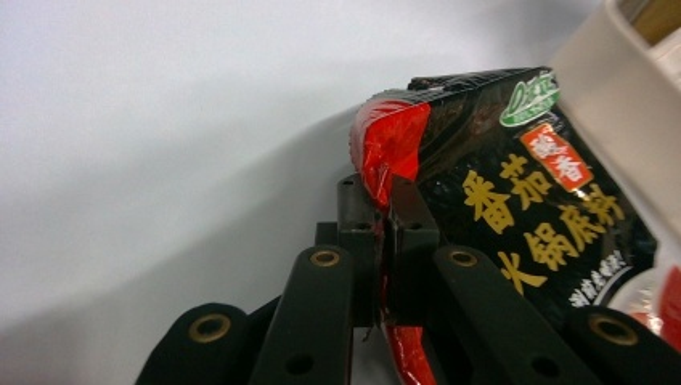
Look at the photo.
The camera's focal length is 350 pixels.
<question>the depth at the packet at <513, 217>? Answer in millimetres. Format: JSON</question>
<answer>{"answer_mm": 114}</answer>
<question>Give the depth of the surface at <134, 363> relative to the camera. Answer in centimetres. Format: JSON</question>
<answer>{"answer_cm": 10.3}</answer>
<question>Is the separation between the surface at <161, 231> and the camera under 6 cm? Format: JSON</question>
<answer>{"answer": false}</answer>
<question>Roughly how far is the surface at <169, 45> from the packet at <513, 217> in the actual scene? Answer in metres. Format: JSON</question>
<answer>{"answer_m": 0.154}</answer>
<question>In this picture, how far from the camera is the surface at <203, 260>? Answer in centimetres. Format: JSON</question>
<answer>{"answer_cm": 12.0}</answer>
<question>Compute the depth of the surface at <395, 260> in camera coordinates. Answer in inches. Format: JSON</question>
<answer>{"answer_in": 3.0}</answer>
